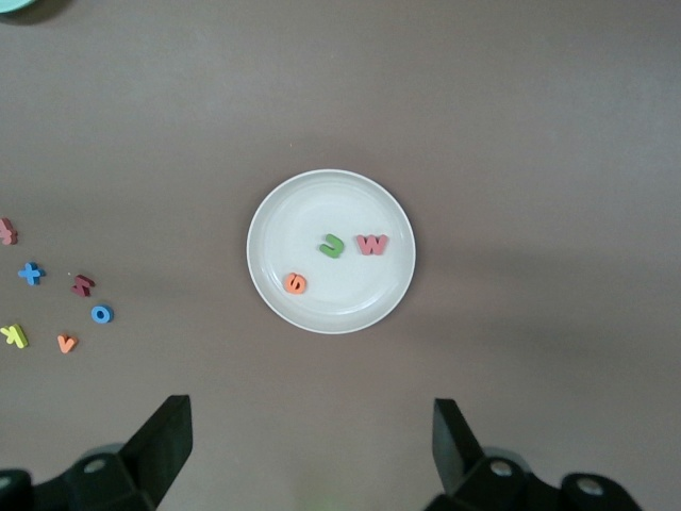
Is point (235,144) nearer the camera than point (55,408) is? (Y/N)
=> Y
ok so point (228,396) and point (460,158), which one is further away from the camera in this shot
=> point (228,396)
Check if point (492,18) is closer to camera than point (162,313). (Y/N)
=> Y
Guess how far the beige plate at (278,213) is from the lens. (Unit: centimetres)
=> approx. 49.1 centimeters
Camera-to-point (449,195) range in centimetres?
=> approx. 48.1 centimeters
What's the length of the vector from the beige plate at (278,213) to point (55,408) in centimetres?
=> approx. 45.1 centimeters
